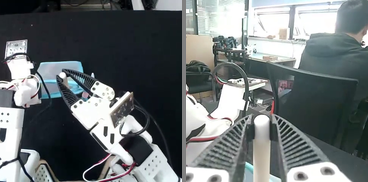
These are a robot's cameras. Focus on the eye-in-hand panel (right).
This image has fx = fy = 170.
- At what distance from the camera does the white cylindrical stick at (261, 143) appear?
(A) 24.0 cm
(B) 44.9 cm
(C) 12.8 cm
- C
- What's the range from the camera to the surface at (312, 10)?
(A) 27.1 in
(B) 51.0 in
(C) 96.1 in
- C
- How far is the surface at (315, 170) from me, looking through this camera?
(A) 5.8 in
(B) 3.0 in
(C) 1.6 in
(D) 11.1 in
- B
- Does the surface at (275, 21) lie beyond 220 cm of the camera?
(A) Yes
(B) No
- A
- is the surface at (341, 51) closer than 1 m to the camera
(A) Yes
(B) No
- A
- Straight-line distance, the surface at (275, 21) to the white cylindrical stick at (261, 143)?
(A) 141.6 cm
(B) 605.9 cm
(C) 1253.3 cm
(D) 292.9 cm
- D
